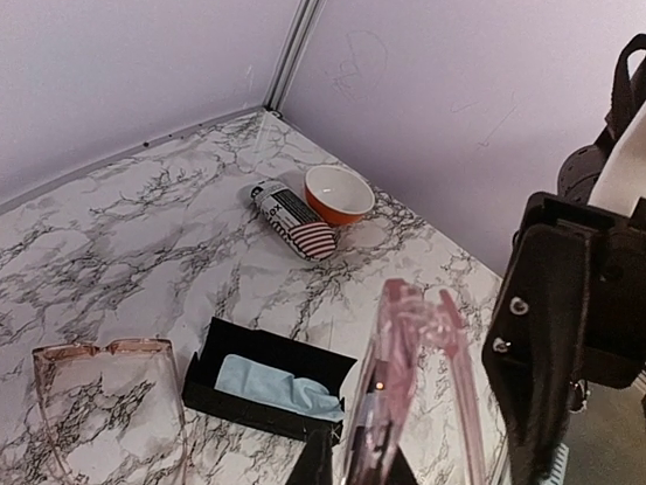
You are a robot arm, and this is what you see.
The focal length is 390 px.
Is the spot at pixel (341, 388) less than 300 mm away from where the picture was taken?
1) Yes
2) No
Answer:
2
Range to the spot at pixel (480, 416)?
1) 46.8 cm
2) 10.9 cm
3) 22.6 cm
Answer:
1
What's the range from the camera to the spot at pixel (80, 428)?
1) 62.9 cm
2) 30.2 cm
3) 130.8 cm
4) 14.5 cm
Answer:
2
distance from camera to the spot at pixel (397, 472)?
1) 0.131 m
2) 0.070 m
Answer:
2
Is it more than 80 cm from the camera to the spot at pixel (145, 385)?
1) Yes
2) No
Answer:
2
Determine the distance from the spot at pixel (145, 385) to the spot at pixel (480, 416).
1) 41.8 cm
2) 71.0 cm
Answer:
1
